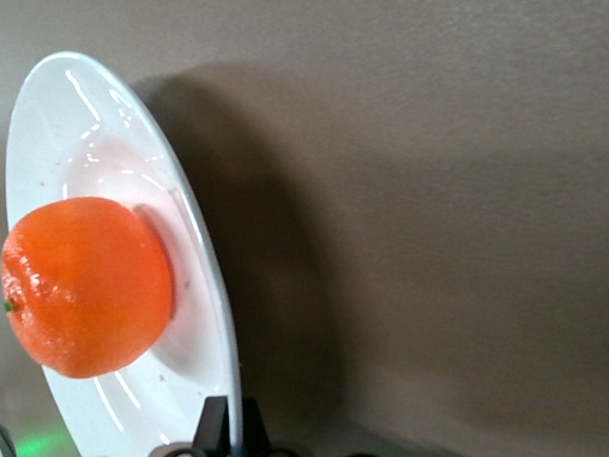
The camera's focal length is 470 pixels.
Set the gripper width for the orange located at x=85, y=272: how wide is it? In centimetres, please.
I'd estimate 6.3 cm.
